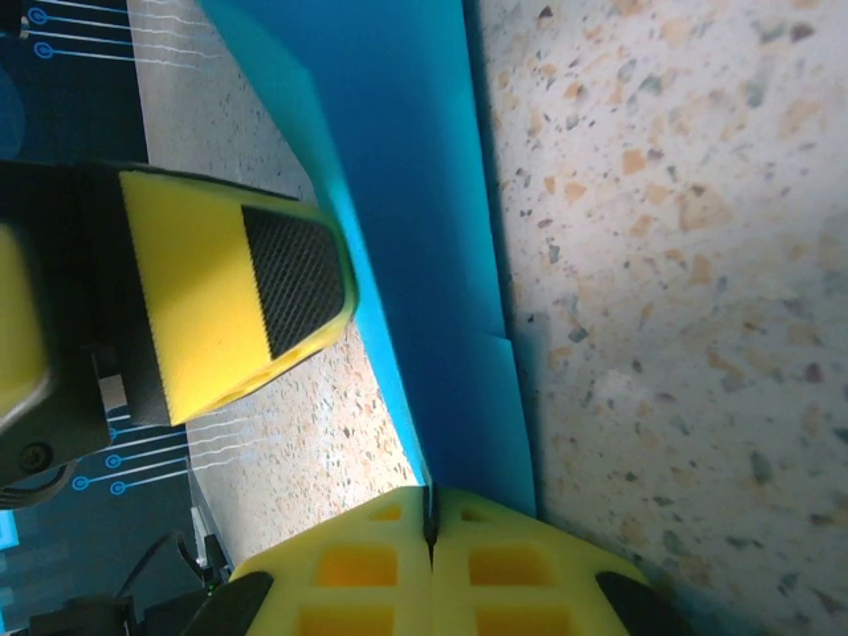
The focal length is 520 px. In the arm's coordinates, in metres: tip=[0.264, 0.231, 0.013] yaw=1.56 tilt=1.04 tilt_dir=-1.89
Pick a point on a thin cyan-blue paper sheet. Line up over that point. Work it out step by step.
Thin cyan-blue paper sheet: at (363, 82)
Going straight down, the gripper lands at: (475, 501)
Offset right in the image ≈ -0.009 m
Offset up in the image ≈ 0.074 m
Image right, in the arm's axes = (cos(yaw), sin(yaw)) = (cos(1.56), sin(1.56)) = (0.011, 1.000)
Image up, in the arm's axes = (-sin(yaw), cos(yaw)) = (-1.000, 0.011)
Move = offset right × image right + offset up × image up = -0.009 × (0.011, 1.000) + 0.074 × (-1.000, 0.011) = (-0.074, -0.008) m
New position = tip + move = (0.264, 0.231) + (-0.074, -0.008) = (0.190, 0.223) m
Distance to move = √((-0.074)² + (-0.008)²) = 0.074 m
Lined up already (within 0.02 m)? 0.074 ≥ 0.02, so no
